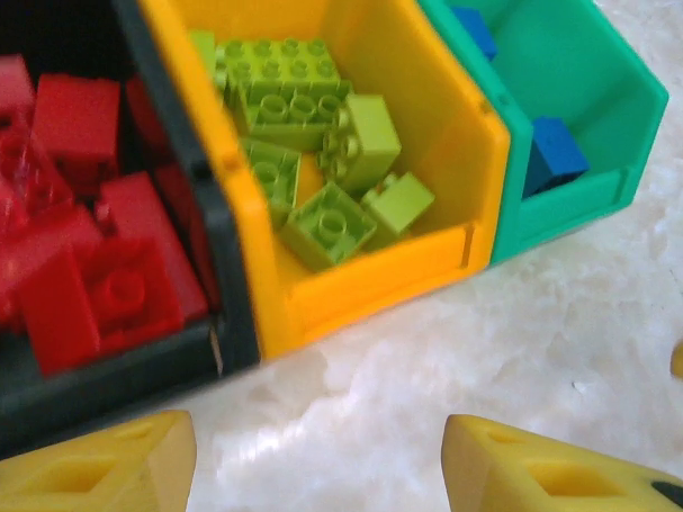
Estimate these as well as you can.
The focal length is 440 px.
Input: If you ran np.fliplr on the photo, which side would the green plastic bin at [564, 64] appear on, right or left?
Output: left
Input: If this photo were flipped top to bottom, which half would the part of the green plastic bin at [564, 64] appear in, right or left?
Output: right
